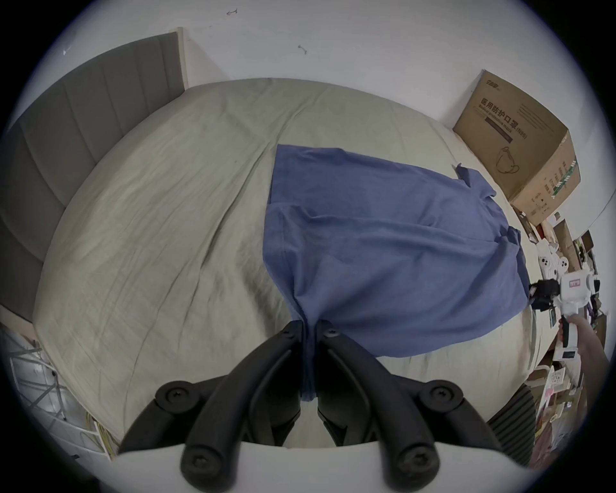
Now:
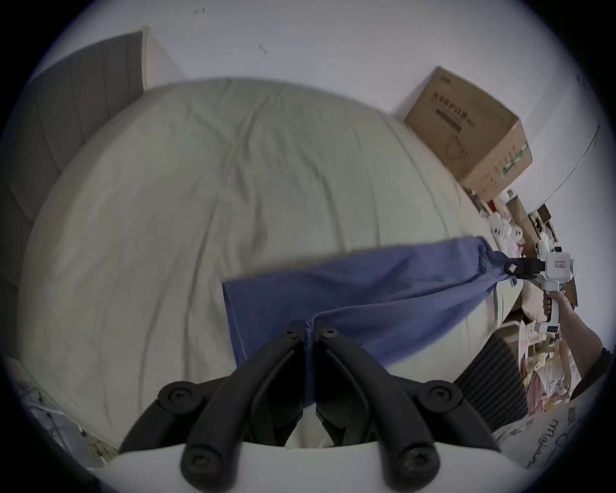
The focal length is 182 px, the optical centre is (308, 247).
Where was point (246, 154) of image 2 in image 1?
[275, 154]
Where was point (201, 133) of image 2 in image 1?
[231, 131]
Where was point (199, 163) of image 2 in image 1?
[224, 162]
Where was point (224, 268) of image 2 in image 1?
[228, 278]
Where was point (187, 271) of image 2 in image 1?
[191, 275]
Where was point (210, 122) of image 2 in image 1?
[243, 120]
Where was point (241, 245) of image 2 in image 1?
[251, 254]
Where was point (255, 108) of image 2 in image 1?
[292, 107]
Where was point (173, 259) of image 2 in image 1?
[180, 261]
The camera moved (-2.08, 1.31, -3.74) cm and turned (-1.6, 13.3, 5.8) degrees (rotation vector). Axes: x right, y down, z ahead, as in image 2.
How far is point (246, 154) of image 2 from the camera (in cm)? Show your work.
Same point in image 1: (275, 154)
Lens distortion: too large to triangulate
Depth ≈ 28.1 cm
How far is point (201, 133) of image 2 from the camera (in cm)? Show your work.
Same point in image 1: (231, 131)
Lens distortion: too large to triangulate
Depth ≈ 28.3 cm
